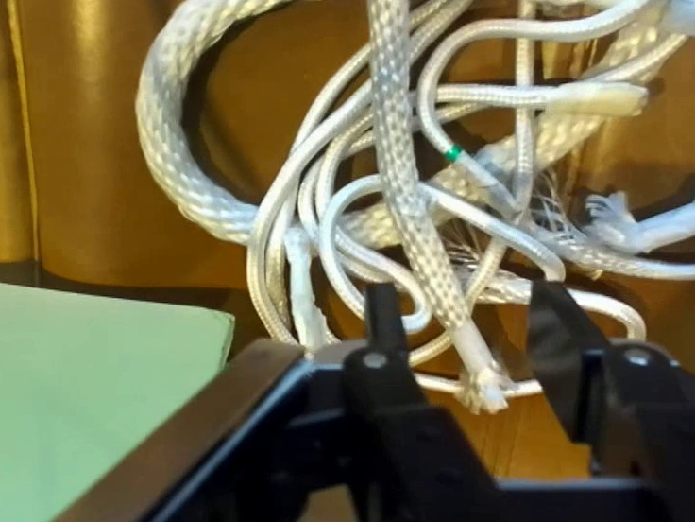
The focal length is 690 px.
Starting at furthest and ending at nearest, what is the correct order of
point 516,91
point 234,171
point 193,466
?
1. point 234,171
2. point 516,91
3. point 193,466

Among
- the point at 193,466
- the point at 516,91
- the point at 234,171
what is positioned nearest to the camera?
the point at 193,466

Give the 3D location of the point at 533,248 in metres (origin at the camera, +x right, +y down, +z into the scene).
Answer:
(0.066, -0.005, 0.247)

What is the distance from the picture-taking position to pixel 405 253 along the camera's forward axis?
0.270m

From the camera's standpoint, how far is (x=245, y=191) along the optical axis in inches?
11.02

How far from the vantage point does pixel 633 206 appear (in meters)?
0.248

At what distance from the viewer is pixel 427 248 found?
25.4cm

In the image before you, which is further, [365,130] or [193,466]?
[365,130]

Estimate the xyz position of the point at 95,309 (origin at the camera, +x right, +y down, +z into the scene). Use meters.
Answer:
(-0.098, 0.019, 0.271)

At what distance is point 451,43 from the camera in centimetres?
24.0

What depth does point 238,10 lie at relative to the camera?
24.8 centimetres

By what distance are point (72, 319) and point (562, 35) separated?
20.6cm

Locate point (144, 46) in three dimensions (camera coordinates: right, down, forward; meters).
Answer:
(-0.079, -0.083, 0.269)

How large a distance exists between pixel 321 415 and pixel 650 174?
0.172m

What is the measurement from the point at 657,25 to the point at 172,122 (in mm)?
172

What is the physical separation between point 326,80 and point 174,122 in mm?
60

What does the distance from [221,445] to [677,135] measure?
0.658 feet

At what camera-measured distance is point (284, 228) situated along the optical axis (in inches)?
10.50

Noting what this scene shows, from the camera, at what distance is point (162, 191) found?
0.943 ft

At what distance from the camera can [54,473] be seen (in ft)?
0.761

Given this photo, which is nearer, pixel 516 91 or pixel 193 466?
pixel 193 466

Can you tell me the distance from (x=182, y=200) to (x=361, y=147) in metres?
0.073
